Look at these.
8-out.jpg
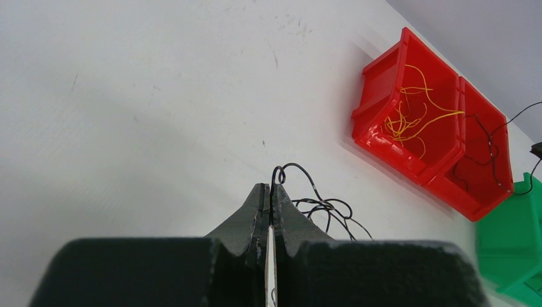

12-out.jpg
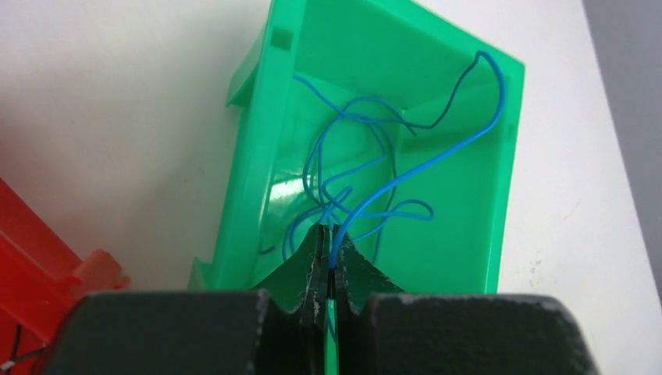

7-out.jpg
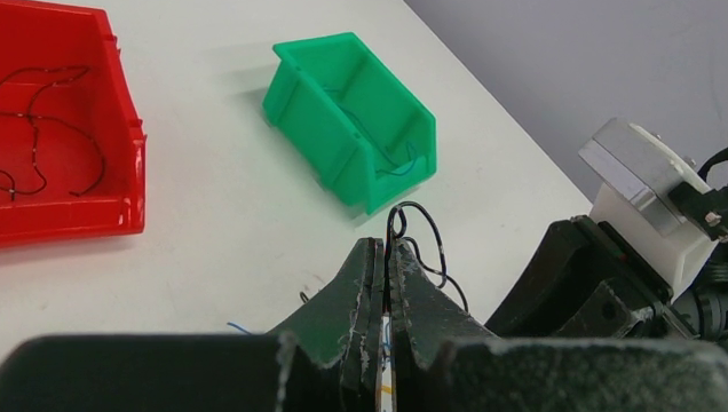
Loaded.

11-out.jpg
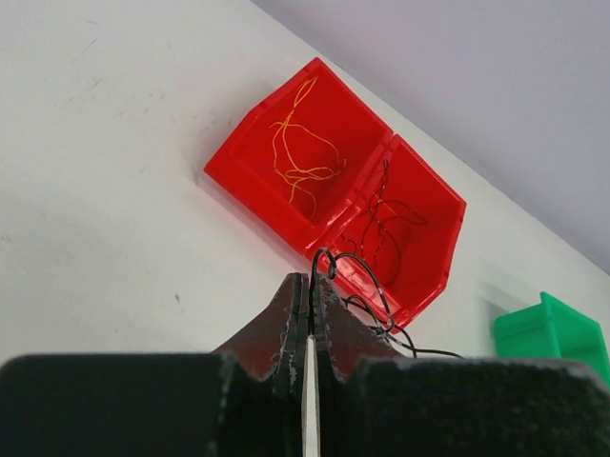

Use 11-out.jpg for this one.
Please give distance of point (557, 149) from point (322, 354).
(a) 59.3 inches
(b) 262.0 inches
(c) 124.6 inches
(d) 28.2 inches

(d) 28.2 inches

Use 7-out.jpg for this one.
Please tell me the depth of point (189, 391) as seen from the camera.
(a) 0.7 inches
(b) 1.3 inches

(b) 1.3 inches

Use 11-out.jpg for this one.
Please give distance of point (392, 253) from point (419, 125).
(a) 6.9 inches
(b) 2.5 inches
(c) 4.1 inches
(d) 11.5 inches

(d) 11.5 inches

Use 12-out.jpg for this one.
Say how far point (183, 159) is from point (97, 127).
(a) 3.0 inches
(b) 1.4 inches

(b) 1.4 inches

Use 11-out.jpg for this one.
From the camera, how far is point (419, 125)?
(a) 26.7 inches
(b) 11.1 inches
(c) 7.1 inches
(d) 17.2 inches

(a) 26.7 inches

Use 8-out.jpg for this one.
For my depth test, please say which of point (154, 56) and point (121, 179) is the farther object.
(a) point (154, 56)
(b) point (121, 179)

(a) point (154, 56)

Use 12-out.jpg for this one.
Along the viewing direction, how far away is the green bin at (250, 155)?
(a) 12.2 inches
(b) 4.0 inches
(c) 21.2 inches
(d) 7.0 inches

(b) 4.0 inches

